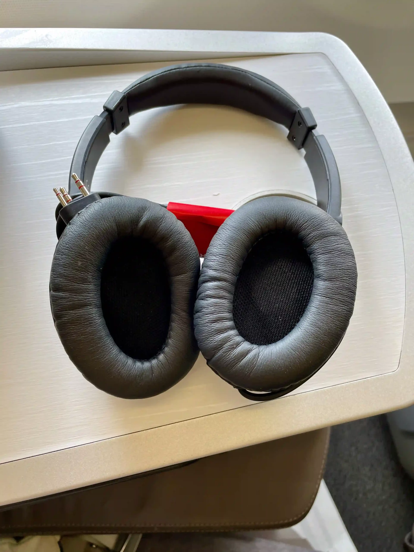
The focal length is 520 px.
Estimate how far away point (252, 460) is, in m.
0.373
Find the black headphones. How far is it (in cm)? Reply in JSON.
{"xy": [238, 281], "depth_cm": 27.1}
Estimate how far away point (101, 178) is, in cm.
32.3
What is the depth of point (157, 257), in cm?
26.7
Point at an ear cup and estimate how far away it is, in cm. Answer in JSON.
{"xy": [126, 296], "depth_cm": 26.1}
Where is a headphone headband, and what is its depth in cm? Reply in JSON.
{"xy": [212, 94], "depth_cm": 33.9}
